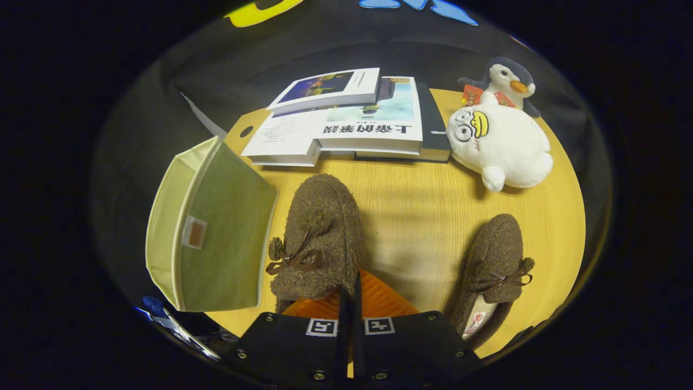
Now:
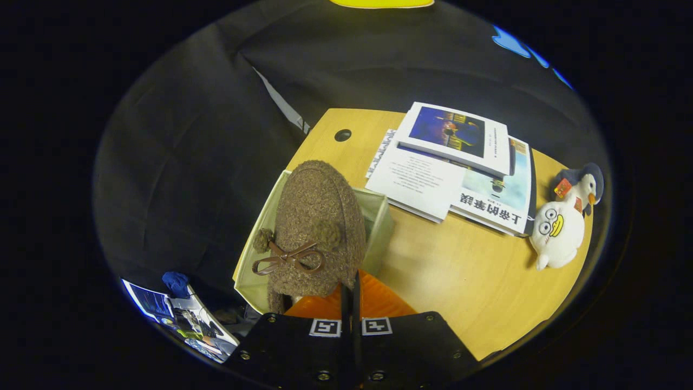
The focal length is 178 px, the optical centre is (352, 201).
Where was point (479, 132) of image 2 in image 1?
[346, 78]
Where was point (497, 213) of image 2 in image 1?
[372, 130]
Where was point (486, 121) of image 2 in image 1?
[356, 71]
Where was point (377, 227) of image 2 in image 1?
[210, 160]
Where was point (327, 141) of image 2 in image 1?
[235, 140]
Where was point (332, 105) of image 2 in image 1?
[243, 112]
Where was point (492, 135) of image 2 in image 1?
[359, 76]
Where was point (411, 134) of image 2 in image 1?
[280, 101]
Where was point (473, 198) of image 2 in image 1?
[338, 126]
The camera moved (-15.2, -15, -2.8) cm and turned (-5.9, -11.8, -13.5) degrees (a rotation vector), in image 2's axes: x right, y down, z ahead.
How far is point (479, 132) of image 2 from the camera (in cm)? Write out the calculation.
Same point in image 1: (346, 78)
Lens distortion: too large to triangulate
Depth by eye ≈ 27.7 cm
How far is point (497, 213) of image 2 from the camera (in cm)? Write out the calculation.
Same point in image 1: (372, 130)
Lens distortion: too large to triangulate
Depth by eye ≈ 23.9 cm
